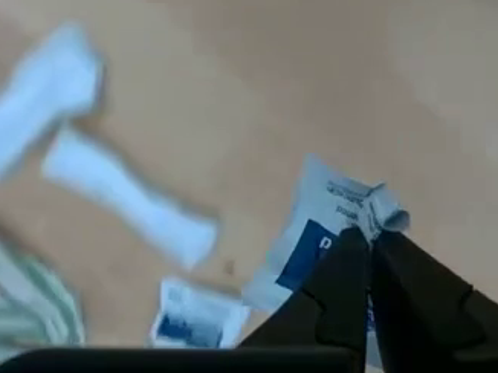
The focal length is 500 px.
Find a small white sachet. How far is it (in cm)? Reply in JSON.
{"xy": [81, 165], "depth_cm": 23.2}
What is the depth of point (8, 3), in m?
0.203
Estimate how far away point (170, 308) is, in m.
0.269
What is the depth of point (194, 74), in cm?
21.3
